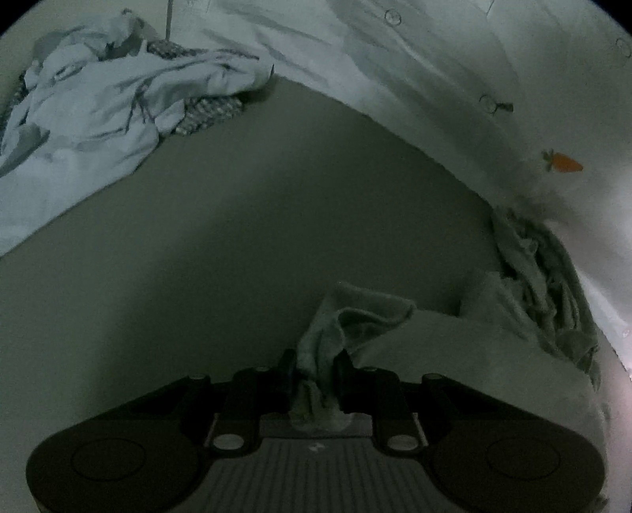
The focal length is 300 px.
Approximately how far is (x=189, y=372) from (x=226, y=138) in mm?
235

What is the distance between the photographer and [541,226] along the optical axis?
34.9cm

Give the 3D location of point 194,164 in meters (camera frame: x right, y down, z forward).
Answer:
(-0.114, -0.106, 0.234)

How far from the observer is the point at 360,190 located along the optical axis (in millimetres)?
290

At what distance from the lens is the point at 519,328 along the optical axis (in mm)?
213

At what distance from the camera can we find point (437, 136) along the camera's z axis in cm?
38.3

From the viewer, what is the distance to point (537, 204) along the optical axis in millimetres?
354

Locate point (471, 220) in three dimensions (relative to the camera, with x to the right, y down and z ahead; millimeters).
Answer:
(202, -79, 344)

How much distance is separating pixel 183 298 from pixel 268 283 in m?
0.06

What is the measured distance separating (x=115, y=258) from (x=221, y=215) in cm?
8.8

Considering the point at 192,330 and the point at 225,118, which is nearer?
the point at 192,330

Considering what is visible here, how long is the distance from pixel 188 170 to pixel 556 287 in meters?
0.47

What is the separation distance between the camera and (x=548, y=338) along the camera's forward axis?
22.8cm

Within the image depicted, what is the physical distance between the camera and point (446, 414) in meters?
0.07

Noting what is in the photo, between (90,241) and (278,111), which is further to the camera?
(278,111)

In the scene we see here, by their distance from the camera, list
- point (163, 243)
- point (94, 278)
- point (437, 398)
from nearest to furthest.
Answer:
point (437, 398) → point (94, 278) → point (163, 243)

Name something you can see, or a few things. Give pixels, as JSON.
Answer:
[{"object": "pale blue crumpled cloth", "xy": [91, 115]}, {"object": "grey garment", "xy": [454, 339]}]

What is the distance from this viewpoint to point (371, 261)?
9.43 inches
